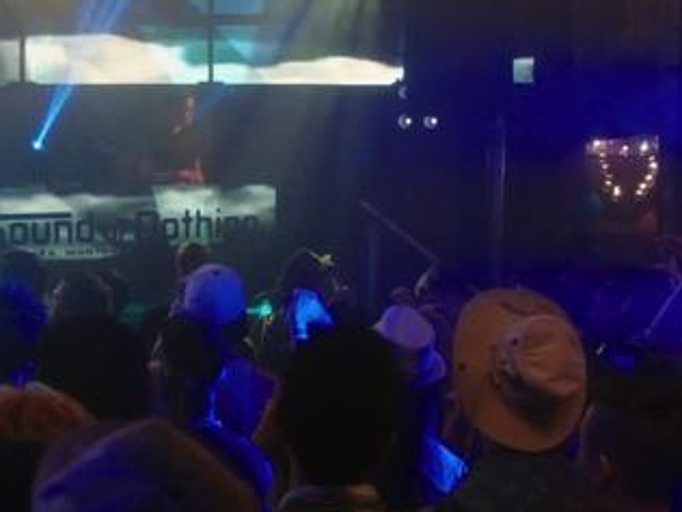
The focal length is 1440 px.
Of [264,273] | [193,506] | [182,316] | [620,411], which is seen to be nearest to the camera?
[193,506]

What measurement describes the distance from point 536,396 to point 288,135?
467 inches

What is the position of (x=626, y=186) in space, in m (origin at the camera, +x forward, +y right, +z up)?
(13.33, 2.47, 0.59)

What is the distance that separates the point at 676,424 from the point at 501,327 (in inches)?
40.0

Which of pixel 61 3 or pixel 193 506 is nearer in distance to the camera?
pixel 193 506

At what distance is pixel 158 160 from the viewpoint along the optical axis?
1489cm

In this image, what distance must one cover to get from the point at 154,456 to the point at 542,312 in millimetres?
3155

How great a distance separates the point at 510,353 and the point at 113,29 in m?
12.5

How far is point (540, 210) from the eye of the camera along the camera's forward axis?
14.3 metres

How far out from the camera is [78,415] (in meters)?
2.45

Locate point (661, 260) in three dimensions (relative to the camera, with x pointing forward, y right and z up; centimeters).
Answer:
(1101, 229, -5)

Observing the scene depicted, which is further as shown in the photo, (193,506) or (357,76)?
(357,76)

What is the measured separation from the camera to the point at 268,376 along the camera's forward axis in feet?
15.4

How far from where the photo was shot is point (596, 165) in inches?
537

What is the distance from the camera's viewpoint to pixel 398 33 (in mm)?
15334

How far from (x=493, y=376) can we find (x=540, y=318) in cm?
25

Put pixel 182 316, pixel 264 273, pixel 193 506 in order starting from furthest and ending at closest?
pixel 264 273, pixel 182 316, pixel 193 506

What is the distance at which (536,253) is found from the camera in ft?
46.6

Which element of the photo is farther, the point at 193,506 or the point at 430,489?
the point at 430,489

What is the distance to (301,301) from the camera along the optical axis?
5.47 m

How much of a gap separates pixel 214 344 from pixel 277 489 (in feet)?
1.67

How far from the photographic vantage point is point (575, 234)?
13.9m

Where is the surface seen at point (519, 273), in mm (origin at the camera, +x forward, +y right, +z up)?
(13729, 1609, -174)
